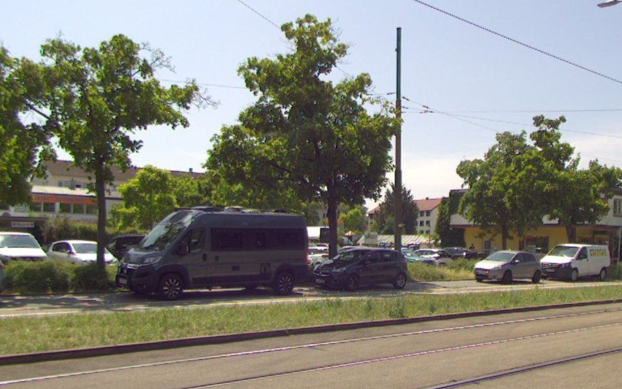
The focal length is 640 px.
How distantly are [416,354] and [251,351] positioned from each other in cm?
227

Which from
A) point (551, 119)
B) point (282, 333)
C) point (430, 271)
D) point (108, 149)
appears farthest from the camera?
point (551, 119)

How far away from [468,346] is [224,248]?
35.6 ft

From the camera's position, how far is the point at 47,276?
60.9 feet

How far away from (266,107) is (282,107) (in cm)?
287

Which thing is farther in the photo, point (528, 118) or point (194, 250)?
point (528, 118)

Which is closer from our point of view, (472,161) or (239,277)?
(239,277)

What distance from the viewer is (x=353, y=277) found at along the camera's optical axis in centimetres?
2271

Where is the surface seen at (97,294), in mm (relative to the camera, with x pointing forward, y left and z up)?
(17582, 5829, -2622)

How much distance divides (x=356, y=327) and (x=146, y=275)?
26.8 feet

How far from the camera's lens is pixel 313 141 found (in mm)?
25664

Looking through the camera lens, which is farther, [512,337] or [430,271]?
[430,271]

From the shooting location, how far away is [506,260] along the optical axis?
29.6 metres

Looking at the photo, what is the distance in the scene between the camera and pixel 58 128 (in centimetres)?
1935

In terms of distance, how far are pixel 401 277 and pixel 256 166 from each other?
24.0 ft

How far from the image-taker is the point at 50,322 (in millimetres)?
9242

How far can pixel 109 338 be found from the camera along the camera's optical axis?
28.5 feet

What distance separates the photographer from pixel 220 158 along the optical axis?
2653 cm

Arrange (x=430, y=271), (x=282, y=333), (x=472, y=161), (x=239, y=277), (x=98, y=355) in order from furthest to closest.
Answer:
(x=472, y=161)
(x=430, y=271)
(x=239, y=277)
(x=282, y=333)
(x=98, y=355)

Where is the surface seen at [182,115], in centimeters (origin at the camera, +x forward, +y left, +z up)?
(1930, 379, 222)

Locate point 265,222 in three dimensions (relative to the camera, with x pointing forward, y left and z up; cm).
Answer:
(2023, 140, -87)

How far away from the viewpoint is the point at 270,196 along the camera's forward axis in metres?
53.0

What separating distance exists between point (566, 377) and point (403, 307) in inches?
232
